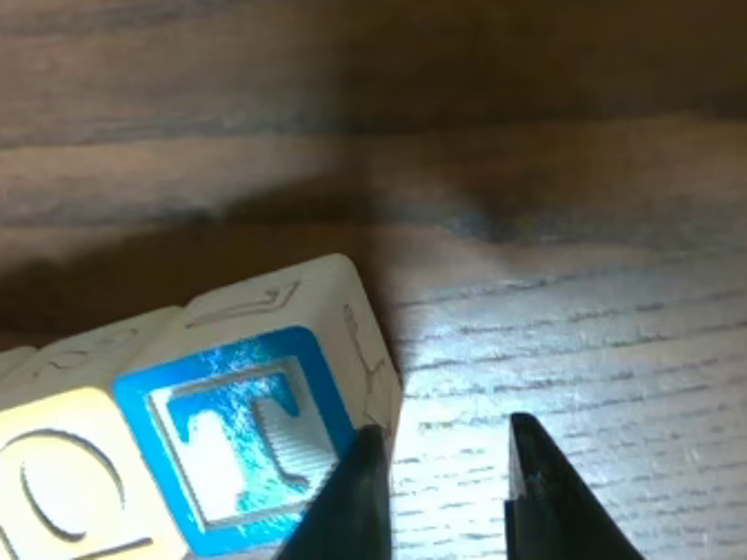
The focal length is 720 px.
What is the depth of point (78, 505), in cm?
10.1
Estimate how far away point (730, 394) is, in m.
0.124
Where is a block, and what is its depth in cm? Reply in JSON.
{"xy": [263, 376], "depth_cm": 9.5}
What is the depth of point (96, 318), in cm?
12.8
